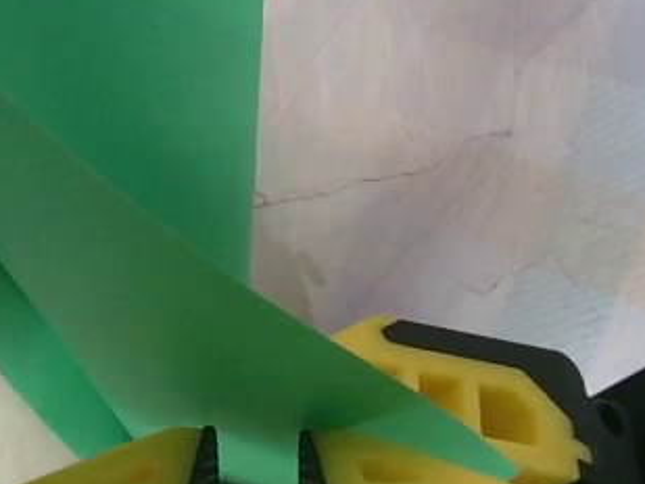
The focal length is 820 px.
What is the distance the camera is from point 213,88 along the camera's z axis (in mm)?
118

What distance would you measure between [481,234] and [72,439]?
0.444 ft

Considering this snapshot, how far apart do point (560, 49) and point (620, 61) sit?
5.6 cm

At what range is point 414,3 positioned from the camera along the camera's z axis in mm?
156

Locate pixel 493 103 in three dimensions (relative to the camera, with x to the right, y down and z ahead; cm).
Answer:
(4.1, -3.4, 20.2)

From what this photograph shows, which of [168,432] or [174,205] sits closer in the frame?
[168,432]

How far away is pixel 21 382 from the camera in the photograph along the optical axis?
111 millimetres

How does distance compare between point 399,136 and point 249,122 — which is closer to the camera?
point 249,122

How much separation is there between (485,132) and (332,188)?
0.062m

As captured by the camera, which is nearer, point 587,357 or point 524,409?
point 524,409

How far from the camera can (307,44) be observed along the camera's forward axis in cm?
13.5

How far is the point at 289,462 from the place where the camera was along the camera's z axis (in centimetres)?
10.8

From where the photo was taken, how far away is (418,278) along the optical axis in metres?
0.206

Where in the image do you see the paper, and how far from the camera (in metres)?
(76, 34), 0.094 metres

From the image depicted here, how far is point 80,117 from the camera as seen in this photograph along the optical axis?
0.328ft

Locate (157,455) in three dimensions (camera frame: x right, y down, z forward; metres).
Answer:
(-0.016, 0.021, 0.082)

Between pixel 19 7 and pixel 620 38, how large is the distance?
0.218 m

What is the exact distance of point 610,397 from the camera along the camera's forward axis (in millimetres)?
167
